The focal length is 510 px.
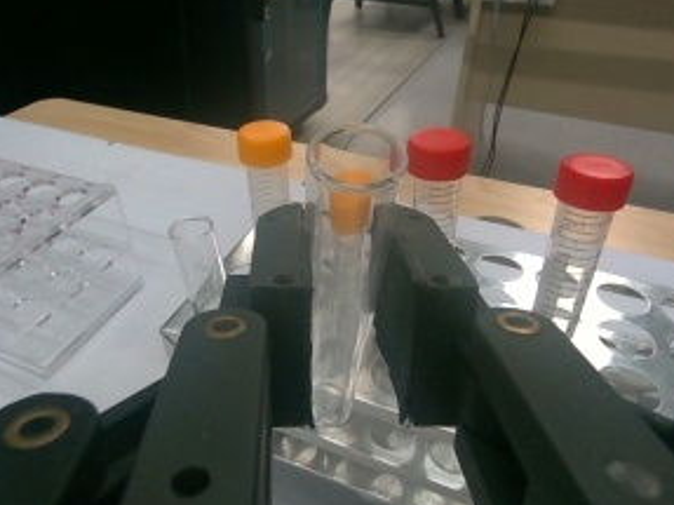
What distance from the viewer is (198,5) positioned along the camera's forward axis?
1322 millimetres

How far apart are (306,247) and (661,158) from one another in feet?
7.518

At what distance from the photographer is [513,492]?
2.70 inches

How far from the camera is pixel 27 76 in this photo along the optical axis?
3.493 feet

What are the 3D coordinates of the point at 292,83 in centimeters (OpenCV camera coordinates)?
(-16.2, -60.5, 182.0)

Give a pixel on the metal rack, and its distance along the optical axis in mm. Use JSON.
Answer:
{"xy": [654, 334], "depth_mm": 191}

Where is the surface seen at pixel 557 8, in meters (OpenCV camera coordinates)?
(0.533, -0.593, 1.268)

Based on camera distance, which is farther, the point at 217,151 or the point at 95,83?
the point at 95,83

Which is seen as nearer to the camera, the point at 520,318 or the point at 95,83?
the point at 520,318

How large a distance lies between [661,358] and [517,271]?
0.059 metres

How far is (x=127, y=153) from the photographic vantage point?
0.450m

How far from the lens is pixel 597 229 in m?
0.166

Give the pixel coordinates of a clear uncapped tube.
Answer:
[339,290]

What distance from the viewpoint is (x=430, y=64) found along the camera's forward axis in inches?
111.04

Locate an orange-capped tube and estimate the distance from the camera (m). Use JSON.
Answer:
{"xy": [264, 167], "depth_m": 0.195}

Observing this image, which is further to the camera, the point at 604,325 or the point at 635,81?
the point at 635,81

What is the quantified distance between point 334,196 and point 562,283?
13.0 cm

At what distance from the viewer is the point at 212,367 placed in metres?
0.062

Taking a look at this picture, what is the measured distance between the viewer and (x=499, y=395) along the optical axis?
2.59 inches

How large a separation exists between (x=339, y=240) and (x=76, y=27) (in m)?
1.328
